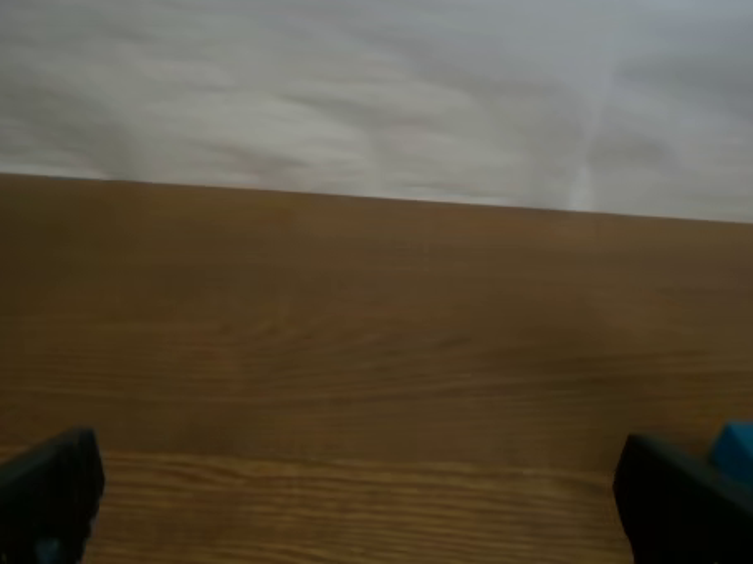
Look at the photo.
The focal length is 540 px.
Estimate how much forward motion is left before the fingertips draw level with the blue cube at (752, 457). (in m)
0.162 m

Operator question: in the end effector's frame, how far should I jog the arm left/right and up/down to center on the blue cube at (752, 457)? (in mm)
right by 214 mm and down by 154 mm

